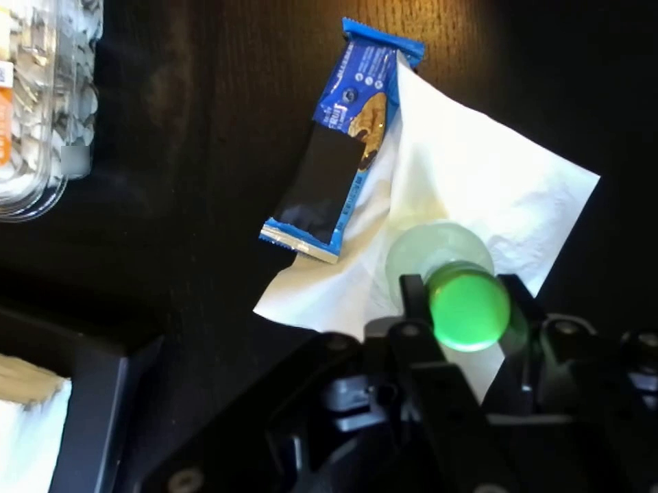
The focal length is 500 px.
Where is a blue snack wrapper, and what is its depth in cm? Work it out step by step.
Pixel: (347, 136)
Edge pixels: (301, 253), (386, 34)
Size in the image = √((386 − 301)² + (253 − 34)²) = 235 px
Real size ≈ 13.5 cm
Distance = focal length × real size ÷ size in the image = 500 × 13.5 ÷ 235 = 28.7 cm
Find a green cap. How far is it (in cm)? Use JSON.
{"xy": [470, 311], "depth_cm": 14.6}
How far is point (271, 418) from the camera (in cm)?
9.4
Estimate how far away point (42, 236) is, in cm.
32.1
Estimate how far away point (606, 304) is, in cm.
31.7
